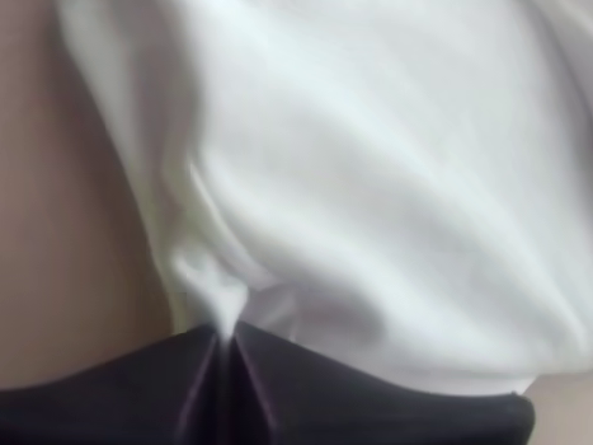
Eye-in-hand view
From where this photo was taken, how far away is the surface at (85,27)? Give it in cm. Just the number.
12.1
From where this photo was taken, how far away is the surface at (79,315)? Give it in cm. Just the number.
11.9
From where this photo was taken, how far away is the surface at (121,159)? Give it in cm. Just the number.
12.7
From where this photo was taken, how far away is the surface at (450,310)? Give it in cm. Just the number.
13.1
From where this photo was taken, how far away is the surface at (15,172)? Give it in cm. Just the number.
12.0
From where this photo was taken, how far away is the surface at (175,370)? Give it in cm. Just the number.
6.5
